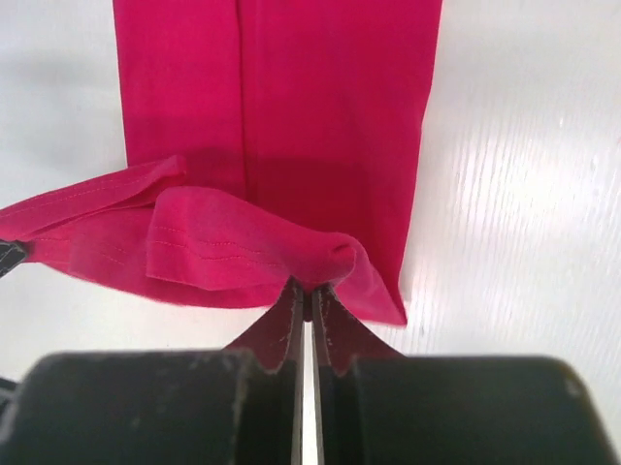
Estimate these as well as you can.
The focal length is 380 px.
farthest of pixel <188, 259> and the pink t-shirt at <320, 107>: pink t-shirt at <320, 107>
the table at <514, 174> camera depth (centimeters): 23.1
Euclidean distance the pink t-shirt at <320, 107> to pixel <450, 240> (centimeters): 12.5
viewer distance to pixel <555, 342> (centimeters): 24.5
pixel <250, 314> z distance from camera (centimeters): 31.5
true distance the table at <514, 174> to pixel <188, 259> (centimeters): 19.9
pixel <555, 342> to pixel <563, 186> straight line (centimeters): 10.2
